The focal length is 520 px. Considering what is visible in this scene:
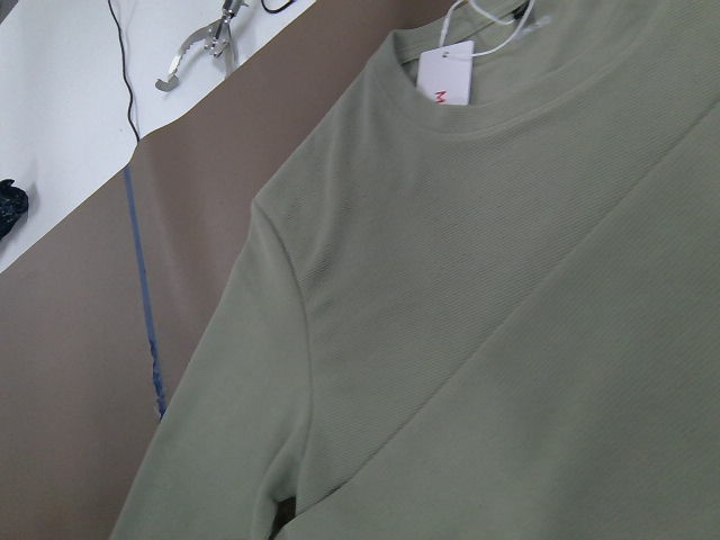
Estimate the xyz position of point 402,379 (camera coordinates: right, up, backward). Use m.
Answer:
(0.027, -0.074, -0.343)

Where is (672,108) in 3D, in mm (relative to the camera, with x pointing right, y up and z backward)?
(168, 86, -281)

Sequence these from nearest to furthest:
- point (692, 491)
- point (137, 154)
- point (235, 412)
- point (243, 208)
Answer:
point (692, 491) < point (235, 412) < point (243, 208) < point (137, 154)

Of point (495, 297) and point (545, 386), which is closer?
point (545, 386)

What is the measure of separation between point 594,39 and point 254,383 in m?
0.34

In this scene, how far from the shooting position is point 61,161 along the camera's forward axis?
857mm

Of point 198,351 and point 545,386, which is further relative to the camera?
point 198,351

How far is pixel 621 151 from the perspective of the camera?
0.29 m

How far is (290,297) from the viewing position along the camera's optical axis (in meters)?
0.41

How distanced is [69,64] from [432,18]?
2.557ft

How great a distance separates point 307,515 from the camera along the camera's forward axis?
1.161 ft

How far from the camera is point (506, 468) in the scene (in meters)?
0.30

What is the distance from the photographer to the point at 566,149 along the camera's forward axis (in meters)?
0.31

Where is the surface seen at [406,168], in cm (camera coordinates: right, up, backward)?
(3.2, 7.1, -36.7)

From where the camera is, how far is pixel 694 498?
0.812 feet

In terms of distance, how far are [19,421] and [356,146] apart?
0.52 m

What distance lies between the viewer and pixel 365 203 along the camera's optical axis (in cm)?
38.2

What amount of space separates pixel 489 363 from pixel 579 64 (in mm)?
187

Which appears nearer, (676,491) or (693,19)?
(676,491)

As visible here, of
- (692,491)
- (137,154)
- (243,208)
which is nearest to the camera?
(692,491)

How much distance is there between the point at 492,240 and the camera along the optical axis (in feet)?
1.06

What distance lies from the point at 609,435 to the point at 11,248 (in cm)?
98.6

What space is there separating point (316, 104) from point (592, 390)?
294 millimetres
